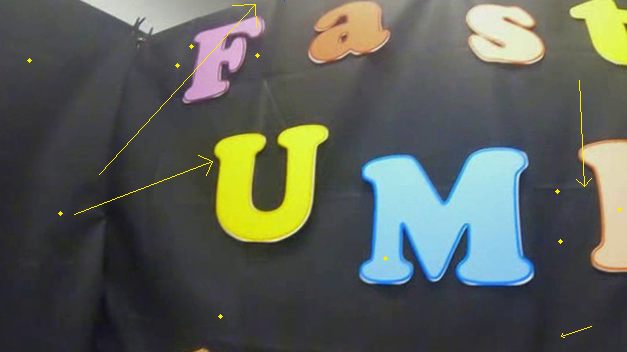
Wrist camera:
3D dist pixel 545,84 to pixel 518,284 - 49.5 cm
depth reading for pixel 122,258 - 106.8 cm
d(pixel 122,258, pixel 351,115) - 82.1 cm
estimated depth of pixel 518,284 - 62.8 cm
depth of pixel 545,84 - 71.6 cm
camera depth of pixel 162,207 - 105.9 cm
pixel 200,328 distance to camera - 89.4 cm
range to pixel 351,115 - 89.0 cm
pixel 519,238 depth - 65.3 cm
